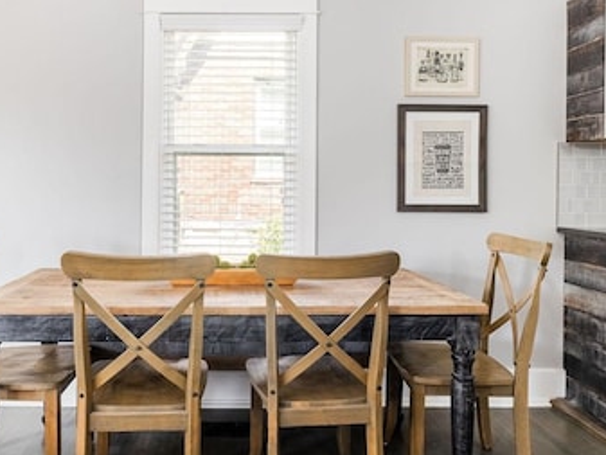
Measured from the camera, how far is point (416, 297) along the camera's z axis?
2.36 meters

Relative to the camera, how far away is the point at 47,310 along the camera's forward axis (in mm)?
2035

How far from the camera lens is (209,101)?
10.8 feet

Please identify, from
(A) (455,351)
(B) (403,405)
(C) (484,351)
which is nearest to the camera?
(A) (455,351)

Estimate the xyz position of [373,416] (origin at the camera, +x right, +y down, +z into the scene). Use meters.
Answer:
(0.23, 0.64, 2.09)

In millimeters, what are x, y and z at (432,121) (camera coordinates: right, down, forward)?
(712, -601, 3406)

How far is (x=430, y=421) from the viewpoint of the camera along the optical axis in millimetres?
3292

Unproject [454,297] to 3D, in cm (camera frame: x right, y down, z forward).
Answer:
(57, 26, 237)

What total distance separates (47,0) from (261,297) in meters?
2.20

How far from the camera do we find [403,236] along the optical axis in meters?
3.45

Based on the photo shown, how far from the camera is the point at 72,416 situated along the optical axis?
3143 millimetres

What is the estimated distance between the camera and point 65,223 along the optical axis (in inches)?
129

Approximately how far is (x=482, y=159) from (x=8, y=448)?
2.88m

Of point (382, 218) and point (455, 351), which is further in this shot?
point (382, 218)

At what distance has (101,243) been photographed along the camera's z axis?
3.29 m

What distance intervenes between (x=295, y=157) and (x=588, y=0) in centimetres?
175

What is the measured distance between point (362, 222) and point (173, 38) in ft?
4.90

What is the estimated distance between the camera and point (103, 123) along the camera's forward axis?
10.7ft

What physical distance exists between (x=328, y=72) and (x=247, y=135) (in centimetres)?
58

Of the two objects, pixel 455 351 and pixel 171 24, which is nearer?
pixel 455 351

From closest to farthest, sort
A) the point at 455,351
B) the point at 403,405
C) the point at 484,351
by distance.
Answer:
the point at 455,351 < the point at 484,351 < the point at 403,405

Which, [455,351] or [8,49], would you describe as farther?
[8,49]

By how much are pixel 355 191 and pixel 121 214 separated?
133cm
